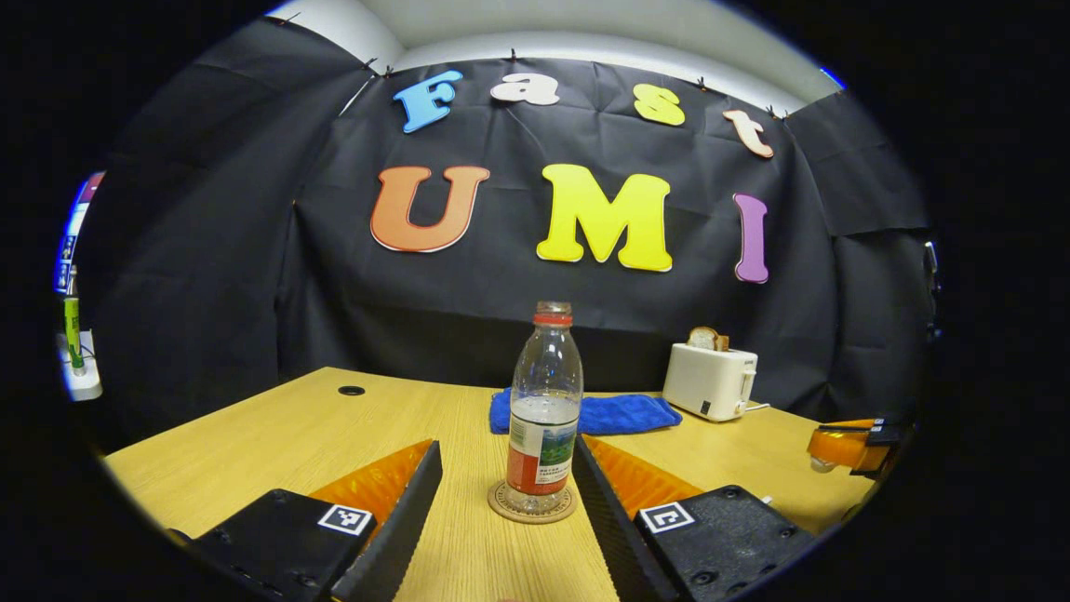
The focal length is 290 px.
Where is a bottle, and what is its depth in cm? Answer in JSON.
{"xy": [548, 373], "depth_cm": 19.9}
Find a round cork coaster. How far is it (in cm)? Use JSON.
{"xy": [565, 508], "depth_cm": 21.6}
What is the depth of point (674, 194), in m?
0.626
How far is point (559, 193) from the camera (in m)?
0.631
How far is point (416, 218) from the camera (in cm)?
62.9
